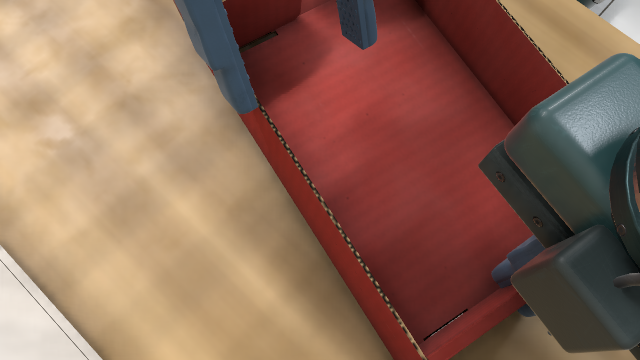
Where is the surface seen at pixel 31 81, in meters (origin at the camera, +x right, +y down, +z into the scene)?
(-0.177, -0.060, 0.315)

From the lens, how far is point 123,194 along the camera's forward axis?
0.293 meters

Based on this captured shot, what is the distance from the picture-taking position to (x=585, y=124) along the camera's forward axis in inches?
6.18

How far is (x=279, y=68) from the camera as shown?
318 millimetres

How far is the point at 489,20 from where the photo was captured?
29.5 centimetres

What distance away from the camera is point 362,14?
9.81 inches

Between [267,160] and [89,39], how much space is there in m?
0.143

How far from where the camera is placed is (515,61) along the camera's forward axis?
29.2 centimetres

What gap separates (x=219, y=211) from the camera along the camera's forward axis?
29.2 centimetres

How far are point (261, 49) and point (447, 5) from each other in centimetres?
11.9

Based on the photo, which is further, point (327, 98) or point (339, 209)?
point (327, 98)

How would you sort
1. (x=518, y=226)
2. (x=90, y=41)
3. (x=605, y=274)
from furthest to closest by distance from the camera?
1. (x=90, y=41)
2. (x=518, y=226)
3. (x=605, y=274)

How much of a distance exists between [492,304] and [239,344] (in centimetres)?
12.8

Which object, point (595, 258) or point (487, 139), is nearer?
point (595, 258)

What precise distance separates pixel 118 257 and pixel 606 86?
0.797 ft

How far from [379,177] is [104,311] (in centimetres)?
16.6

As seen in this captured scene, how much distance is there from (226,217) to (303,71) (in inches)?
4.01

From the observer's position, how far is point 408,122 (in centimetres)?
31.2

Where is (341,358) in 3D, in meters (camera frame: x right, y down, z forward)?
(0.011, 0.093, 0.268)

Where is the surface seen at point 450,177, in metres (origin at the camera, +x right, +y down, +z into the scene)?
(0.077, -0.001, 0.303)

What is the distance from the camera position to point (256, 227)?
0.290m

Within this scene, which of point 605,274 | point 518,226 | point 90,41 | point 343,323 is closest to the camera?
point 605,274

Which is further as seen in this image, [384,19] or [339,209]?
[384,19]
